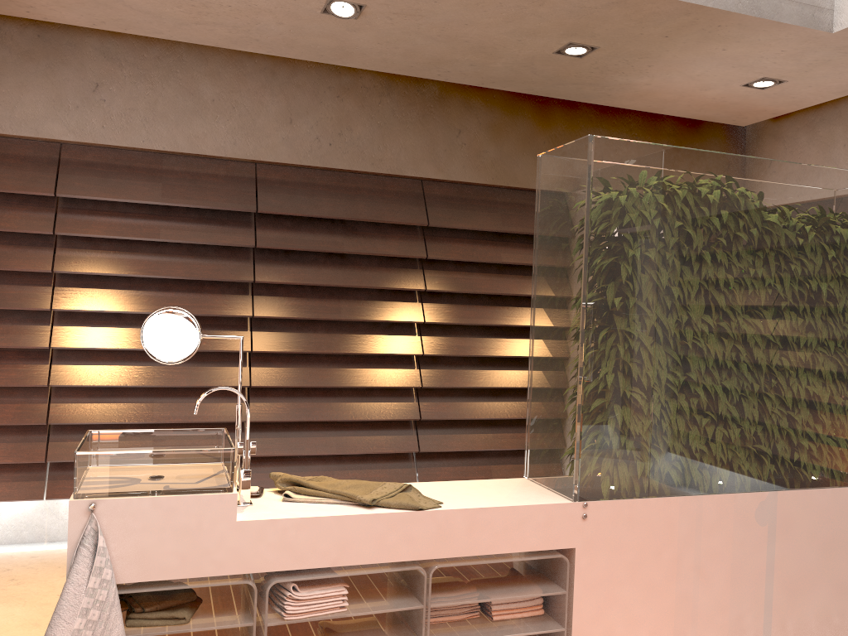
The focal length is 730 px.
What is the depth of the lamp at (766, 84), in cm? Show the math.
Opposite edges: (747, 87), (783, 80)
Real size ≈ 19.7 cm
Size in pixels = √((783 - 747)² + (87 - 80)²) = 37 px
Distance = focal length × real size / size in pixels = 730 × 19.7 / 37 = 388.7 cm
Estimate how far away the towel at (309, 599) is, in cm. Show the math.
Opposite edges: (269, 602), (347, 596)
Real size ≈ 23.5 cm
Size in pixels = √((347 - 269)² + (602 - 596)²) = 78 px
Distance = focal length × real size / size in pixels = 730 × 23.5 / 78 = 219.9 cm
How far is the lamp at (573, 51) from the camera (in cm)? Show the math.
Opposite edges: (554, 53), (597, 48)
Real size ≈ 21.0 cm
Size in pixels = √((597 - 554)² + (53 - 48)²) = 43 px
Distance = focal length × real size / size in pixels = 730 × 21.0 / 43 = 356.5 cm
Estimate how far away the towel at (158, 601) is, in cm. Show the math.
Opposite edges: (127, 602), (197, 597)
Real size ≈ 20.5 cm
Size in pixels = √((197 - 127)² + (602 - 597)²) = 70 px
Distance = focal length × real size / size in pixels = 730 × 20.5 / 70 = 213.8 cm
